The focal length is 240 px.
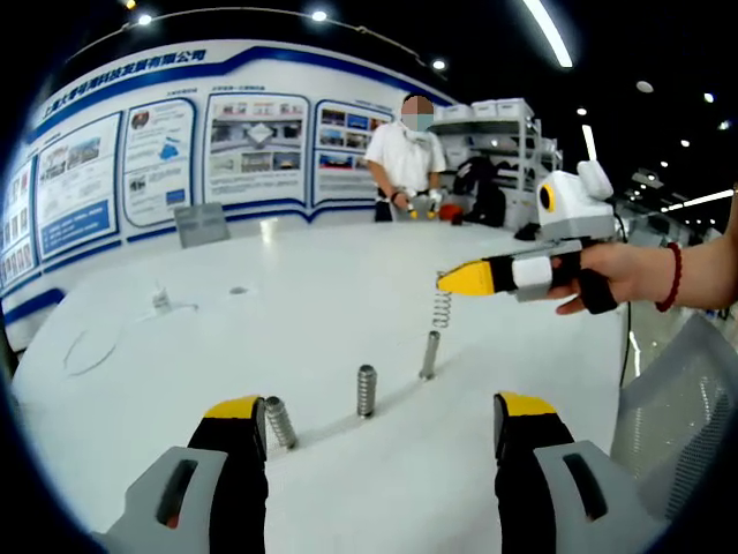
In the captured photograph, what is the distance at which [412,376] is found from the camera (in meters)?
0.26

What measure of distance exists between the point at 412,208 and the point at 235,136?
160.1 cm

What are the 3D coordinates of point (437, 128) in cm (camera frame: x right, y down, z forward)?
(73.4, -180.7, 239.6)

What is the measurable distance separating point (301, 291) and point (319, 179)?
2.06 meters

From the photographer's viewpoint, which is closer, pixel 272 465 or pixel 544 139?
pixel 272 465

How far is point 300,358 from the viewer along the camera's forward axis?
276 mm

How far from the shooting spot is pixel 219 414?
74 millimetres

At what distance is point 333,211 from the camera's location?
242.5 cm

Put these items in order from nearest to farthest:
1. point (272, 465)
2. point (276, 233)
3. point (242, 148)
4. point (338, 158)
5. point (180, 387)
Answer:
point (272, 465)
point (180, 387)
point (276, 233)
point (242, 148)
point (338, 158)

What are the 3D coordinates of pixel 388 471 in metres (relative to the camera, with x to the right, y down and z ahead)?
(0.010, 0.146, 0.148)

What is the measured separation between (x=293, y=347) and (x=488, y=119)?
250.0 cm

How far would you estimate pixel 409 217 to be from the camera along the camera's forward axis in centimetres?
151.3

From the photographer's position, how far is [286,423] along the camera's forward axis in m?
0.15

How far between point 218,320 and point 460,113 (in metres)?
2.79

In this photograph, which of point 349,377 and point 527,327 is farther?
point 527,327

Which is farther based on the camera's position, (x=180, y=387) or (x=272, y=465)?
(x=180, y=387)

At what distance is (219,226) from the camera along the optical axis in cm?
156.8

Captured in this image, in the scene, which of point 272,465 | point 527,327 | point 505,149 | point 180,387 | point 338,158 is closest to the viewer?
point 272,465

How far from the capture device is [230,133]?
1497mm

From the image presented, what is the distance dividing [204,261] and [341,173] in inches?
78.73

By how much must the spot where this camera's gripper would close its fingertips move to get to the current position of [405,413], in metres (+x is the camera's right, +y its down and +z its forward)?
(0.025, 0.065, 0.091)

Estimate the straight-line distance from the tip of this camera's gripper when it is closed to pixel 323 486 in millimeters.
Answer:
103

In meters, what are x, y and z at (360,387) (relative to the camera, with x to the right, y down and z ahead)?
(-0.012, 0.086, 0.188)

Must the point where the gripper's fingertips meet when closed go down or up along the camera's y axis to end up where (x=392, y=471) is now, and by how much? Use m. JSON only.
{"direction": "down", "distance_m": 0.088}

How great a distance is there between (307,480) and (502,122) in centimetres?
263.0

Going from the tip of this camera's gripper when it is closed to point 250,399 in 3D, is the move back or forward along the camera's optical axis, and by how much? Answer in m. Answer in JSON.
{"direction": "back", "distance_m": 0.025}

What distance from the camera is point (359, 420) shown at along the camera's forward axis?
0.647 ft
